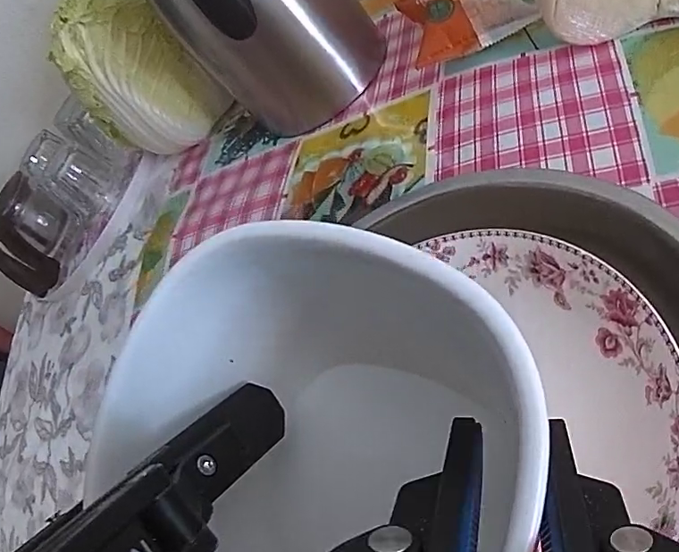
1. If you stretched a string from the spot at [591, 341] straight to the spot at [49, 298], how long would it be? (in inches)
23.9
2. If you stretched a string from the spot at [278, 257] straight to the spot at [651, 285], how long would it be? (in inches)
4.9
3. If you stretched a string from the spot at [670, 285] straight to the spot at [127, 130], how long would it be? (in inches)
18.5
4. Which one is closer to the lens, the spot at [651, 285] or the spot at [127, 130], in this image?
spot at [651, 285]
